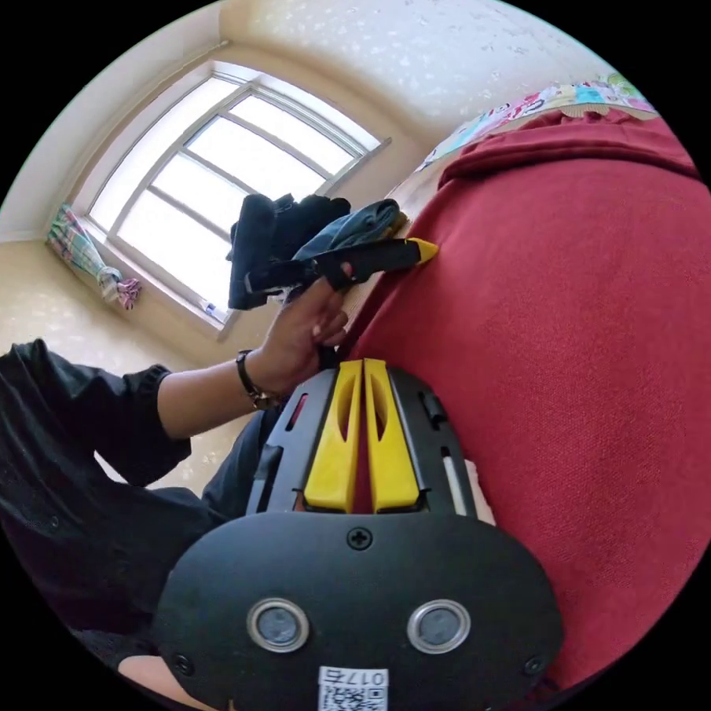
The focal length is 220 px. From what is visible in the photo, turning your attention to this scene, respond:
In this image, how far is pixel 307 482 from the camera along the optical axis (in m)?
0.061

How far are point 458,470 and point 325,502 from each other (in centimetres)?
4.4

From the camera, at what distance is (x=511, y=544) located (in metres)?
0.035

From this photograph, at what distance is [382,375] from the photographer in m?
0.109

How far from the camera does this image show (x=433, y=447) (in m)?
0.070

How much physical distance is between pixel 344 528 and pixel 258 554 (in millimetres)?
23

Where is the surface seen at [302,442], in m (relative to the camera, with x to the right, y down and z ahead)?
(-0.019, 0.031, 0.073)

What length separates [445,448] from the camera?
0.071m

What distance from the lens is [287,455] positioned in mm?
69

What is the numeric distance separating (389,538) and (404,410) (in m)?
0.051

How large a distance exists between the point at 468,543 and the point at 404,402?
5.8 cm

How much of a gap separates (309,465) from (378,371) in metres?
0.059

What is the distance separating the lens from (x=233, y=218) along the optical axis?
1325 millimetres

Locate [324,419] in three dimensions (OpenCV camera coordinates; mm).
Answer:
(-12, 25, 84)

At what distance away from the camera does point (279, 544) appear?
3.9 cm

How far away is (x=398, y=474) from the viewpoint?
2.48 inches

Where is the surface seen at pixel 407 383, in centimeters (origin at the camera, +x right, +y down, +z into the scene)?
(2.4, 1.3, 10.0)
